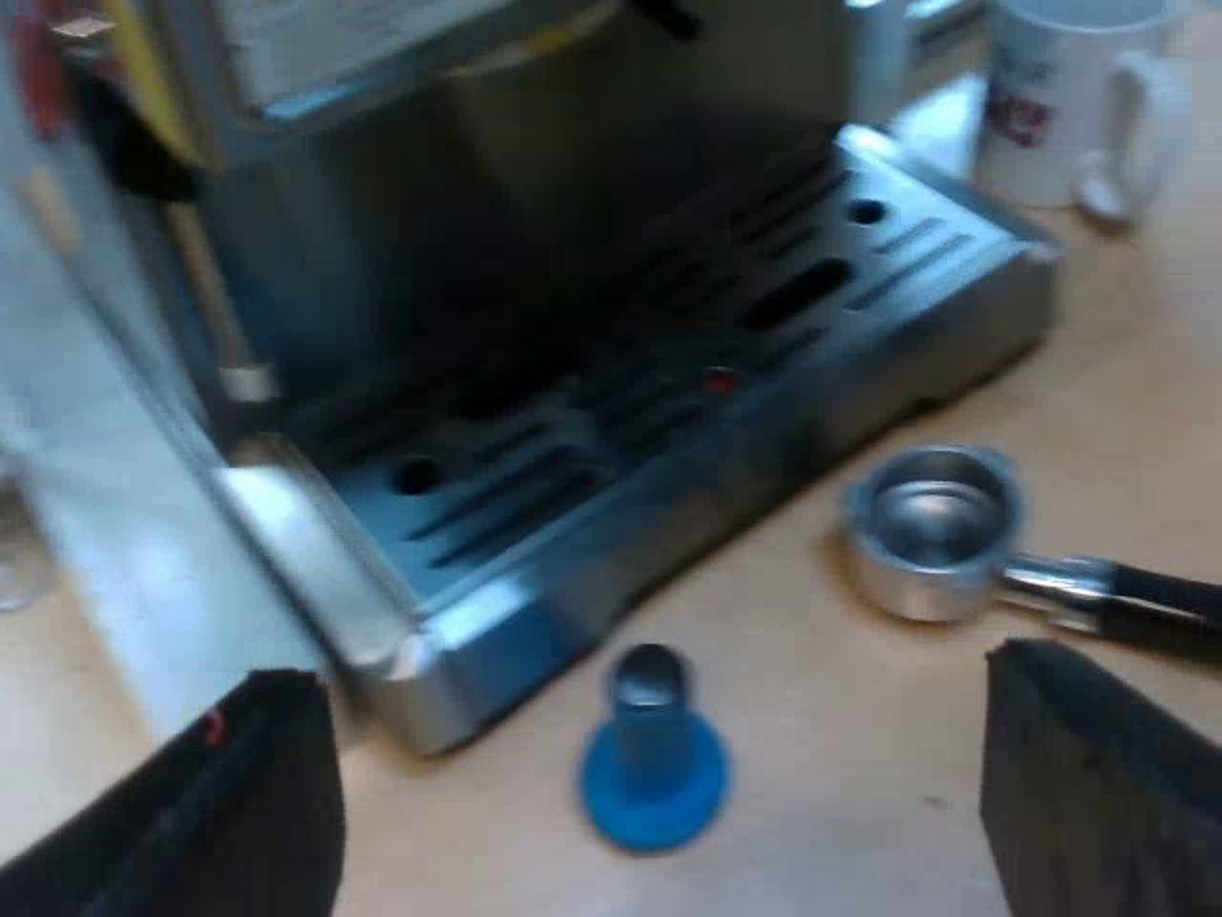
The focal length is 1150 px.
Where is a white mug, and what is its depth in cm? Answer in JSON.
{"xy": [1070, 96], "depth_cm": 52.9}
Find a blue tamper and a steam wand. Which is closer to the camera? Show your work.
Blue tamper: at (653, 753), depth ≈ 34.7 cm
Steam wand: at (210, 304), depth ≈ 38.8 cm
Compare the depths: 34.7 < 38.8
Closer to the camera: blue tamper
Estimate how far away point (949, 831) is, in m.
0.372
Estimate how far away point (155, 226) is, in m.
0.366
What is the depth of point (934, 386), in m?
0.470
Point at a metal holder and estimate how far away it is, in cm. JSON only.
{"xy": [936, 533], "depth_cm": 42.7}
